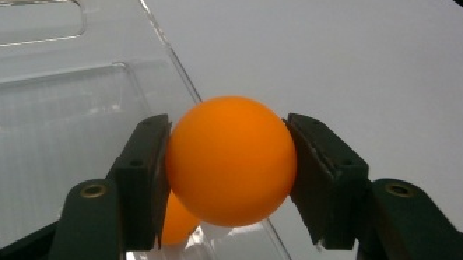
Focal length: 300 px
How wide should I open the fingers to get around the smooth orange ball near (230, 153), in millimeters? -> Around 34mm across.
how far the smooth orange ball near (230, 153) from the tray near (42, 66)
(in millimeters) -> Approximately 240mm.
